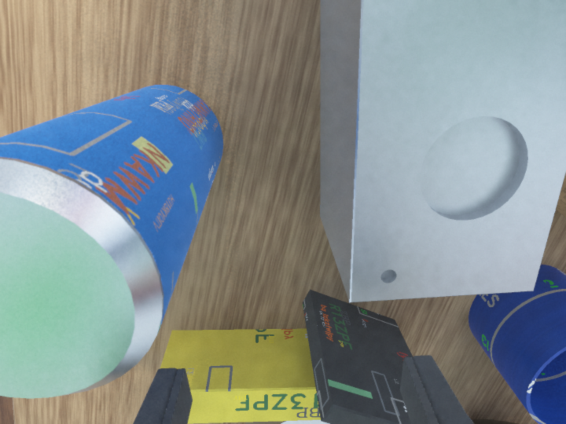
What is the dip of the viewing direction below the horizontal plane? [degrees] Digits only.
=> 66
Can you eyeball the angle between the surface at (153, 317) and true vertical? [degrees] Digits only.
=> 45
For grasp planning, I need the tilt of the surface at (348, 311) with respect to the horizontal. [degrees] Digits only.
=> 90
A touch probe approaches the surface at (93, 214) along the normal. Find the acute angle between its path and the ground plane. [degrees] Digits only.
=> 45
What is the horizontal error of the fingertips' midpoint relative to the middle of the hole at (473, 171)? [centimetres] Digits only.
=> 8
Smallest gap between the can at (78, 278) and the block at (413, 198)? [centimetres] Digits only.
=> 5
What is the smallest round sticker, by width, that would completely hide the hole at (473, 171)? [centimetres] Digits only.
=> 3
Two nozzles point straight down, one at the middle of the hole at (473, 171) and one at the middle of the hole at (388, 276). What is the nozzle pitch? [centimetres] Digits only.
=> 5
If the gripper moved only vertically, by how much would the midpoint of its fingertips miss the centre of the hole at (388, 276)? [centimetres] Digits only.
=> 4
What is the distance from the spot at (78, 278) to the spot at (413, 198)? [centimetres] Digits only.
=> 10
